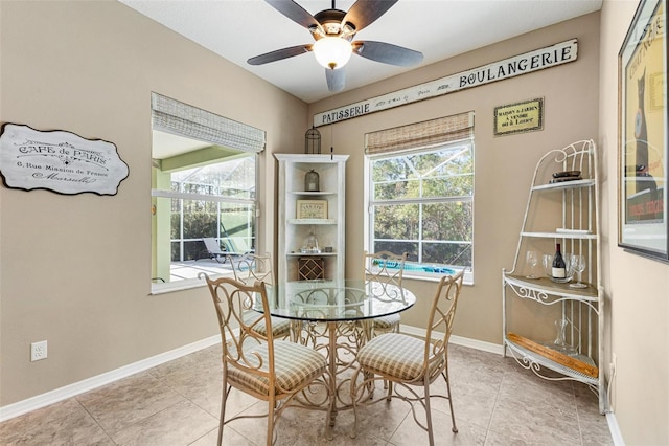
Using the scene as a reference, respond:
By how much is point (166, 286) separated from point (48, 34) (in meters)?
2.02

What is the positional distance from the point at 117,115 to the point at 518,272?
3.63m

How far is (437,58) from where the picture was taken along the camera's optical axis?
9.87 ft

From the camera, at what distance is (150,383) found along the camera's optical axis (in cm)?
222

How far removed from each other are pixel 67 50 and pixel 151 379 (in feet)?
8.08

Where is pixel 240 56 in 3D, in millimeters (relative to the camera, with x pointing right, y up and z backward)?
(-960, 1711, -3012)

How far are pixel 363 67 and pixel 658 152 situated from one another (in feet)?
8.92

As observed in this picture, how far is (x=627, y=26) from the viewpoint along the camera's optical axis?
1.51m

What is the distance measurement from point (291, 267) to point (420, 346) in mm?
2224

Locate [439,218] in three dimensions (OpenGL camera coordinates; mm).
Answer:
(1146, 51, -3199)

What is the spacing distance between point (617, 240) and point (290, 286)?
2.16 m

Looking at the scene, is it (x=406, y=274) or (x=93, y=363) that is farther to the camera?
(x=406, y=274)

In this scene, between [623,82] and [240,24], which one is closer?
[623,82]

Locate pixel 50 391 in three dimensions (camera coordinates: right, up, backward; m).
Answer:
(-1.90, -1.12, -1.97)

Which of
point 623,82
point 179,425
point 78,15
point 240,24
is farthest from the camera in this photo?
point 240,24

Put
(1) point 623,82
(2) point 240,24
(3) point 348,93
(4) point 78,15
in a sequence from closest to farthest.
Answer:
(1) point 623,82, (4) point 78,15, (2) point 240,24, (3) point 348,93

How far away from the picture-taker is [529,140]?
2598 millimetres

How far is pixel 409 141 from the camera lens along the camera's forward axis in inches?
128

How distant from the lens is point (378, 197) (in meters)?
3.64

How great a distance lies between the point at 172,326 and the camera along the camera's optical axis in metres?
2.67

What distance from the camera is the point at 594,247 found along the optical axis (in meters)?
2.32

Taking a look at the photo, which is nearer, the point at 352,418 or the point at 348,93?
the point at 352,418

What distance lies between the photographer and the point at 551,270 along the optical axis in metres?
2.40
